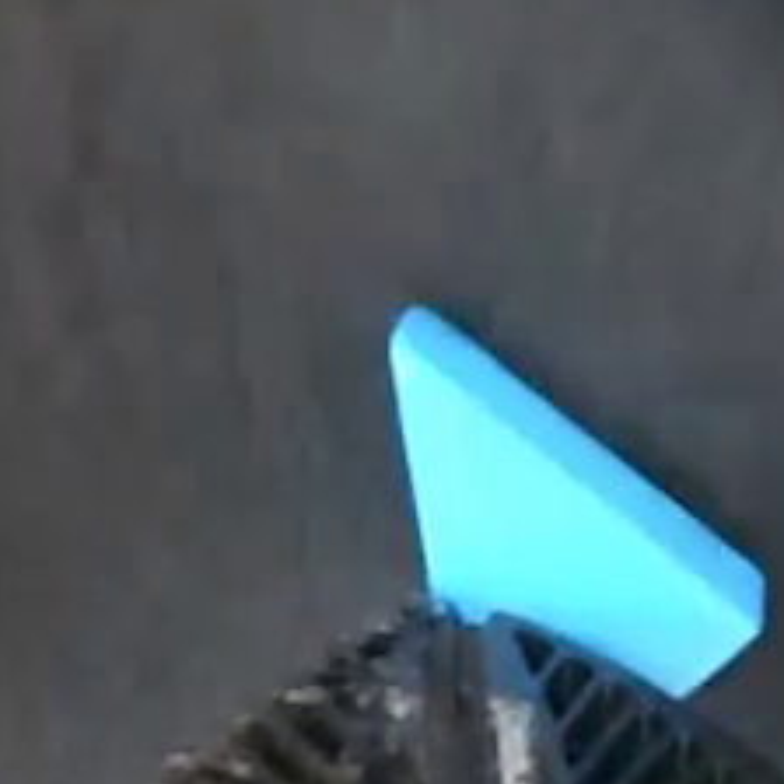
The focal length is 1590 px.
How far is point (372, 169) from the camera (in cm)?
11.1
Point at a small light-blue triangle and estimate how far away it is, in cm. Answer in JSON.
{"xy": [558, 516], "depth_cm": 11.9}
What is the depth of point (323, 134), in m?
0.110
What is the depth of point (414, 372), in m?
0.114
